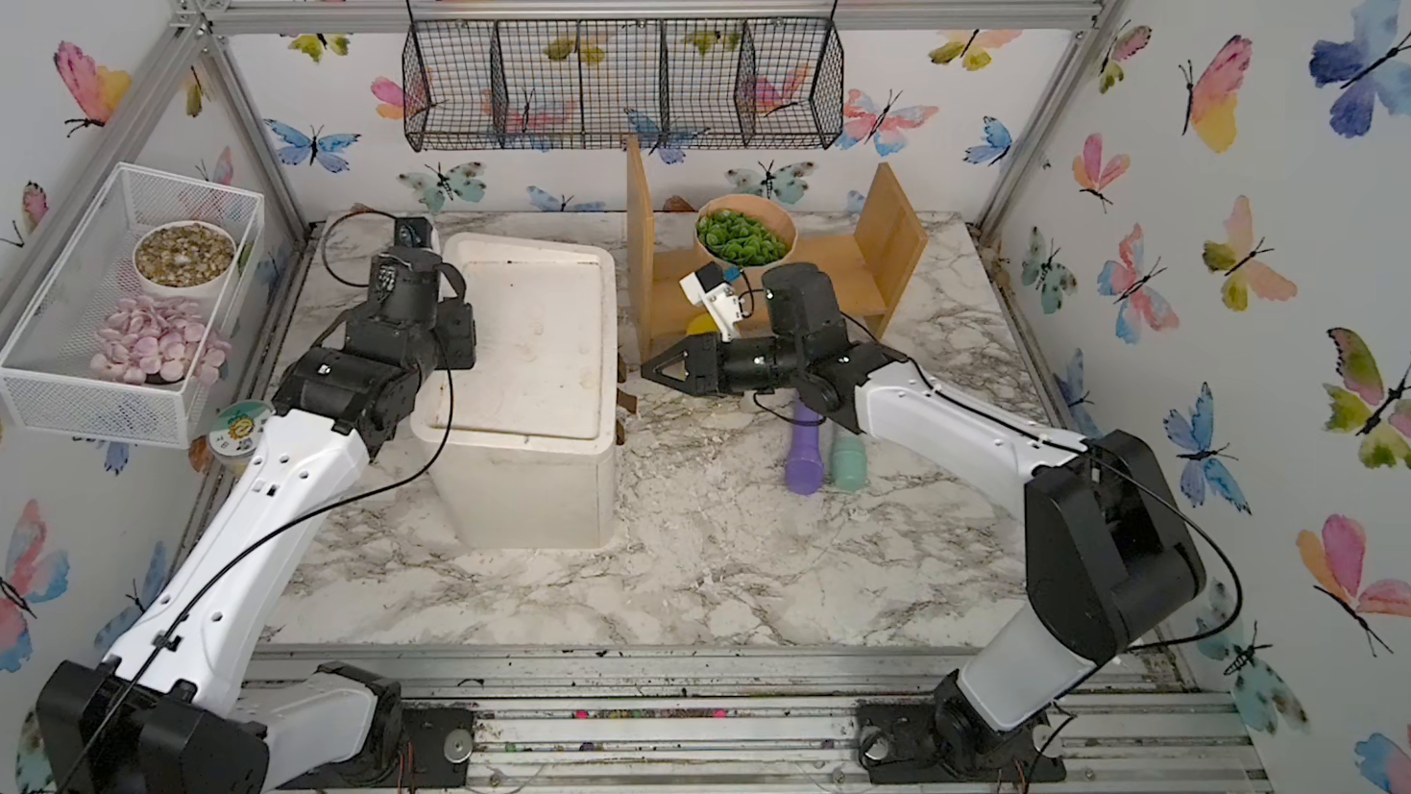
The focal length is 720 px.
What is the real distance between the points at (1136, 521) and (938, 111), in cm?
76.0
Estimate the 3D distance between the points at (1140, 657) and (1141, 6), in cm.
78.8
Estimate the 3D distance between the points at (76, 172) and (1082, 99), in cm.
126.1
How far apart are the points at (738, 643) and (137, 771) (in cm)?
61.4
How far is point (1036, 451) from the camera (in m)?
0.504
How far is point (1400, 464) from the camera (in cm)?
60.4
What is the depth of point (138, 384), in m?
0.635
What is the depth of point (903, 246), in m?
0.957
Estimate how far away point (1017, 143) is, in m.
1.135
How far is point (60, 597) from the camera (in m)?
0.743
